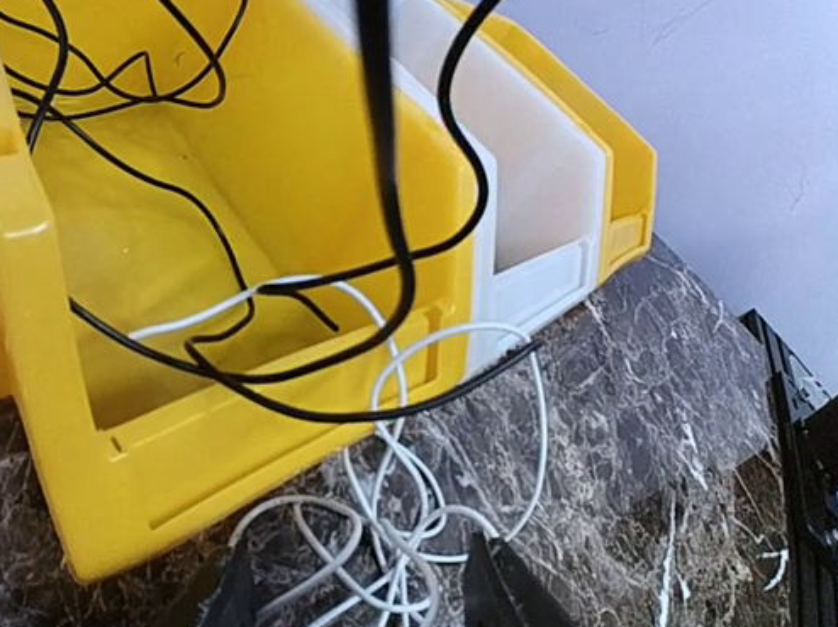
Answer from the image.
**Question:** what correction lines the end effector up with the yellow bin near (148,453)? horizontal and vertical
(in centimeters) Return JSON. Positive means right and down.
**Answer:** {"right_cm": -3.6, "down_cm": -2.0}

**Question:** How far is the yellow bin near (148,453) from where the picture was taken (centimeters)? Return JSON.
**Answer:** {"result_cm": 9.2}

